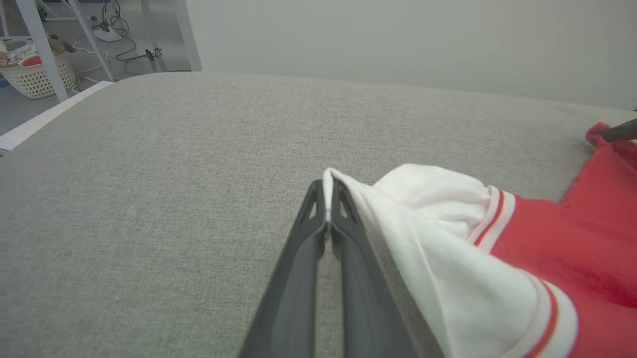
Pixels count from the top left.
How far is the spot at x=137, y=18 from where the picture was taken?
69.4 inches

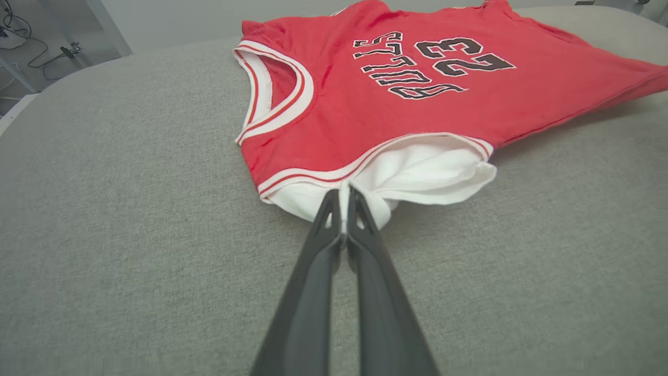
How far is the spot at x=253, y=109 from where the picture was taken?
9.7 inches

